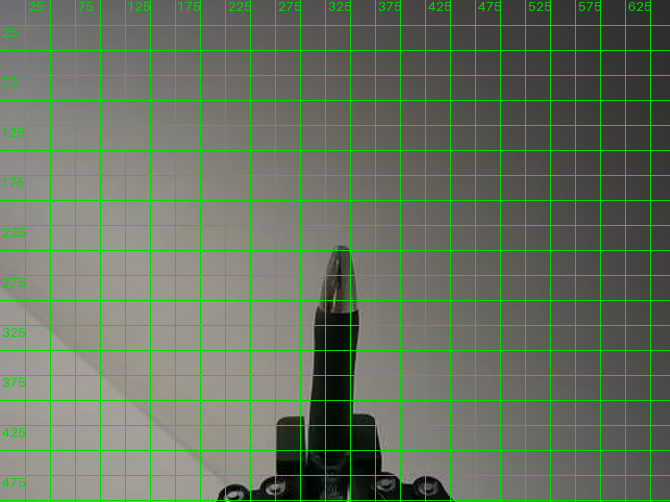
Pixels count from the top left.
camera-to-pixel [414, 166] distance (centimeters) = 32.2
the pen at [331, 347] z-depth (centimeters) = 14.6
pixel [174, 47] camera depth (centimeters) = 35.2
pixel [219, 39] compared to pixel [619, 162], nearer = pixel [619, 162]
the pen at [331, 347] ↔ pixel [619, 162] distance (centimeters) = 18.5
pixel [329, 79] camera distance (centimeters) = 31.3
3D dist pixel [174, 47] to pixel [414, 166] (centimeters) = 16.1
